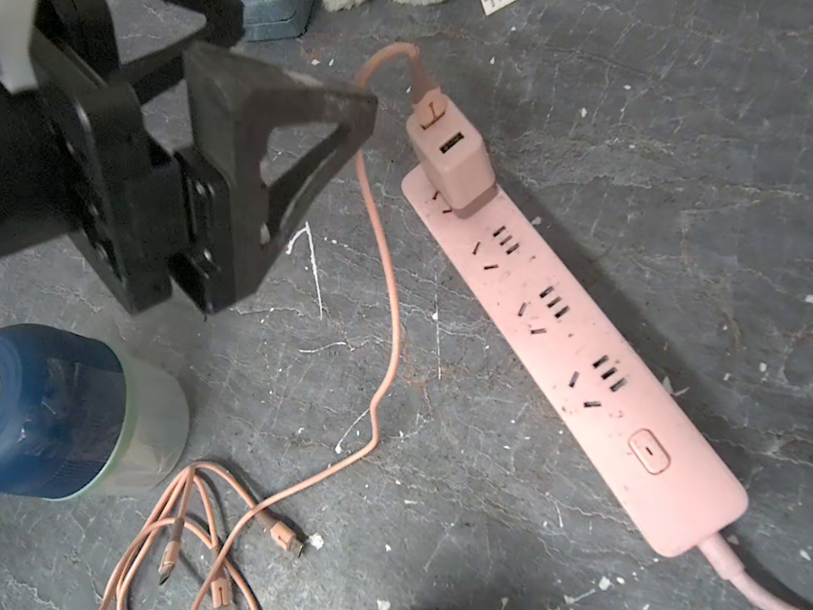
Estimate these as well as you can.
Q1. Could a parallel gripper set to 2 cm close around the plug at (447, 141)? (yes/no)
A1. no

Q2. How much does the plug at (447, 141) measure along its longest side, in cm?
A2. roughly 6 cm

